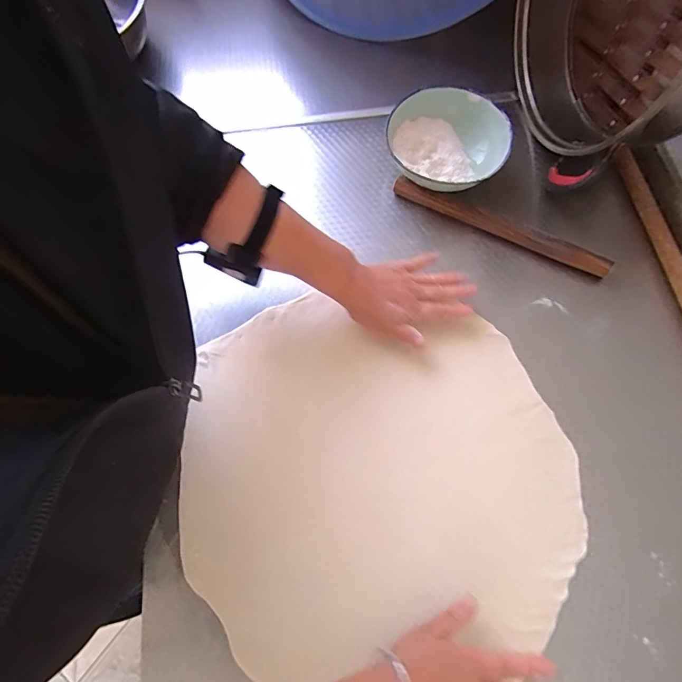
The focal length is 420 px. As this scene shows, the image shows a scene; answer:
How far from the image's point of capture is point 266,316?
1.711 feet

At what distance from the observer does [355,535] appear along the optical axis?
469 millimetres

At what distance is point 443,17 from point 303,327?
502 millimetres

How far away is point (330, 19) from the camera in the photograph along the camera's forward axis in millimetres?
663

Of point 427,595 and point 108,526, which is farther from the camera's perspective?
point 427,595

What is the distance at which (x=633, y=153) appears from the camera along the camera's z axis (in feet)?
1.735

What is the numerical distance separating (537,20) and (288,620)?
923 millimetres

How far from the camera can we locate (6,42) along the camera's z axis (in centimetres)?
16.8

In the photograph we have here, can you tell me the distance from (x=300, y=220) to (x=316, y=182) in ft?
0.616

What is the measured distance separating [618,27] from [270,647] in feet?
2.611

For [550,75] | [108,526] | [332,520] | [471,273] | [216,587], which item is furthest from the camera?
[550,75]

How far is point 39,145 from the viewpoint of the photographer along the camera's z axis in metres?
0.183

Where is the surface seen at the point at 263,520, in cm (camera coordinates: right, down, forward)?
(-8.8, 20.2, 47.3)

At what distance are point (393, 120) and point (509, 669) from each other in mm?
622

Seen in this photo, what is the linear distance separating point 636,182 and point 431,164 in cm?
26.1

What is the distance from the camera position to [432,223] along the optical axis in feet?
1.830

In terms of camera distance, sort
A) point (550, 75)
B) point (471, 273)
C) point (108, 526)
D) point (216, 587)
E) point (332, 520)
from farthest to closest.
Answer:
point (550, 75) → point (471, 273) → point (332, 520) → point (216, 587) → point (108, 526)

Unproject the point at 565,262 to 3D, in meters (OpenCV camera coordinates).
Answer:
(0.280, -0.099, 0.525)

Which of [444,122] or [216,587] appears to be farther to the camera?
[444,122]

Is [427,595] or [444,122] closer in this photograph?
[427,595]

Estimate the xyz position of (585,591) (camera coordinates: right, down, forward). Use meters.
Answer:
(0.245, 0.252, 0.421)

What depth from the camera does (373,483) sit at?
1.597ft

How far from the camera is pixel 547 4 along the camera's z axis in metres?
0.659
